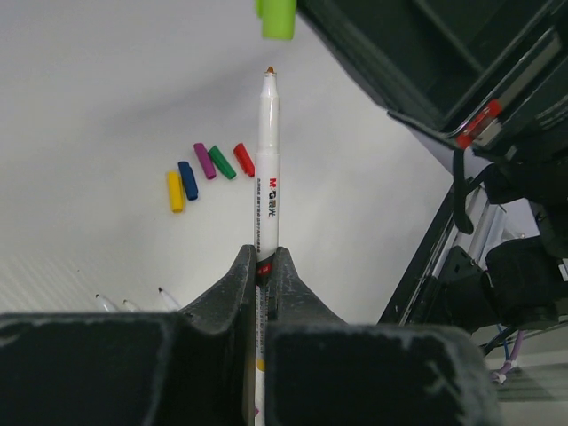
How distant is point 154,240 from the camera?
0.32m

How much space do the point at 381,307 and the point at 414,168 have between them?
0.893 feet

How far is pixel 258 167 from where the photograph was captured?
0.13m

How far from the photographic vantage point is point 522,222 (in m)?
0.64

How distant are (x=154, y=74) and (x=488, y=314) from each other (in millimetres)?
472

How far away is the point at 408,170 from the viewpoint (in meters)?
0.56

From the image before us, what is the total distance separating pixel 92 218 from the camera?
0.975 ft

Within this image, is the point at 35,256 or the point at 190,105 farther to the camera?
the point at 190,105

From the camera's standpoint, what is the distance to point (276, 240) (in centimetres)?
13.6

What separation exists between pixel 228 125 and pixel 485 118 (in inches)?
13.10

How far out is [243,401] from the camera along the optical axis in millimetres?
70

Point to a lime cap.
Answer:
[277, 18]

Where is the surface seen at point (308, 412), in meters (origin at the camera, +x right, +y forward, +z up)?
(0.002, 0.029, -0.017)

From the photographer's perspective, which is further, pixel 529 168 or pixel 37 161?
pixel 37 161

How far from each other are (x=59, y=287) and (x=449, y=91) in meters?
0.29

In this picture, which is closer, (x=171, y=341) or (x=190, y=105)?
(x=171, y=341)

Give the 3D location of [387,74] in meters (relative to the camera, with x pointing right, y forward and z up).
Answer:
(0.037, 0.121, 0.049)

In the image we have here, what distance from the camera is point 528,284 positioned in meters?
0.34
